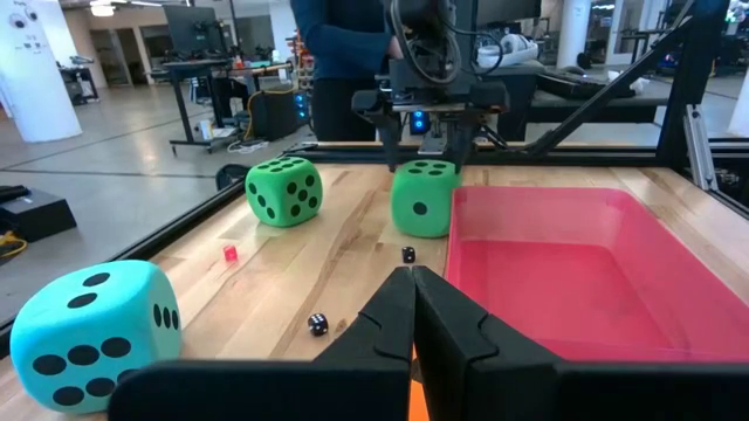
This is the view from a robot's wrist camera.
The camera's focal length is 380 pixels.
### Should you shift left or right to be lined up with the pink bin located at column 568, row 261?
right

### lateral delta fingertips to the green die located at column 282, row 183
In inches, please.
left 5.4 inches

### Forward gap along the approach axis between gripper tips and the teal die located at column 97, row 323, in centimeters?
10.7 centimeters

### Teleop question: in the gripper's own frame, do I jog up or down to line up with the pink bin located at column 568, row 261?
down

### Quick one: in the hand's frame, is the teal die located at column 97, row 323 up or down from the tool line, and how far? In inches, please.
down 3.7 inches

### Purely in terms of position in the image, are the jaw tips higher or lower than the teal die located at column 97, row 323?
higher

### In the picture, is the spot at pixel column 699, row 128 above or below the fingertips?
above

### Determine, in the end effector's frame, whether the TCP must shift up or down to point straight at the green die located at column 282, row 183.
down

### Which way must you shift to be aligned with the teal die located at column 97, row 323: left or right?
left

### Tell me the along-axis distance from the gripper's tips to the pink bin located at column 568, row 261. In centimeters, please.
27.2 centimeters

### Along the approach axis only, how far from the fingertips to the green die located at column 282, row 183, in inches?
15.2 inches

